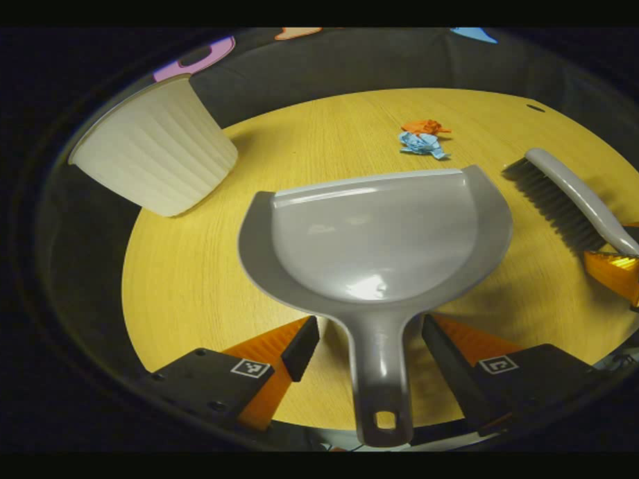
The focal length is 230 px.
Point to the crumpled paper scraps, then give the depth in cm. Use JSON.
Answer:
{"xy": [423, 137], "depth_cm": 21.7}

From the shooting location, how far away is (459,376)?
0.063 meters

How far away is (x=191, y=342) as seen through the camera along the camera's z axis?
0.183 m

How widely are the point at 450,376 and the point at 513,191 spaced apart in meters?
0.225

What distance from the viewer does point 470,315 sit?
130 millimetres

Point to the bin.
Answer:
(155, 146)

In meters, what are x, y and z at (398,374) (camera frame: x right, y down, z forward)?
(0.040, 0.088, 0.098)

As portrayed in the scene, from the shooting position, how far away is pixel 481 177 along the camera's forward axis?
15.1 cm

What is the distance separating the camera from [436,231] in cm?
16.3

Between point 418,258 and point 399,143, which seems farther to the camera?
point 399,143

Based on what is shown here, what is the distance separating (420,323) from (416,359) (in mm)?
32

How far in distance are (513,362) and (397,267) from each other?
11.7cm

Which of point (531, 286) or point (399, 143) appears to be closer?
point (531, 286)

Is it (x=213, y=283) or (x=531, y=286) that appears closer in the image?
(x=531, y=286)

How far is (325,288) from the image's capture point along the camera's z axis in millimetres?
169

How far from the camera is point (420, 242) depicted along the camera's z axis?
0.164 meters

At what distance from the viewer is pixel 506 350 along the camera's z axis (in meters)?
0.064

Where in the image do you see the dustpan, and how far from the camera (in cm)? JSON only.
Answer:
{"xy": [375, 233], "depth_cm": 17.9}

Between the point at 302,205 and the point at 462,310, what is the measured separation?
6.90 inches

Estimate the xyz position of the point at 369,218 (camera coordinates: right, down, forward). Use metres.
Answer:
(0.043, -0.021, 0.186)
